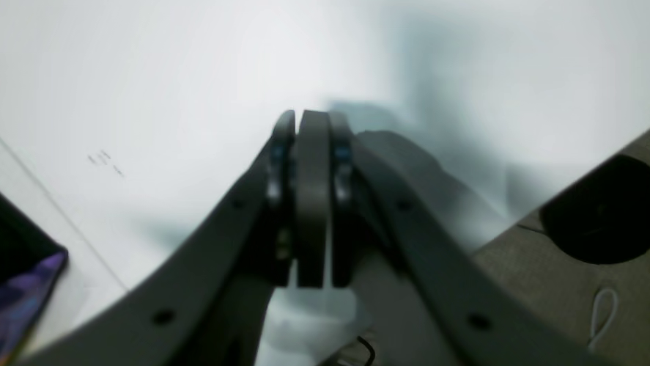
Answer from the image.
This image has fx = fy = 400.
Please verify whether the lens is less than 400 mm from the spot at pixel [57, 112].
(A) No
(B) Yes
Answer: B
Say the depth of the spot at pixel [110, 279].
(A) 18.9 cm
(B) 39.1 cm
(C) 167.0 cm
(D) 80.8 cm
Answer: A
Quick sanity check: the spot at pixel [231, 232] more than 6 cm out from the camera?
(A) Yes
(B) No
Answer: A
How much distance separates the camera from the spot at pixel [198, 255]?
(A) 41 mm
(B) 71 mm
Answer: B
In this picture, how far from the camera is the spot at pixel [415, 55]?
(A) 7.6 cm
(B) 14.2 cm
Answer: B
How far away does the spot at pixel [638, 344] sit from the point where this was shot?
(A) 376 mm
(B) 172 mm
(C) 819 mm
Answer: C
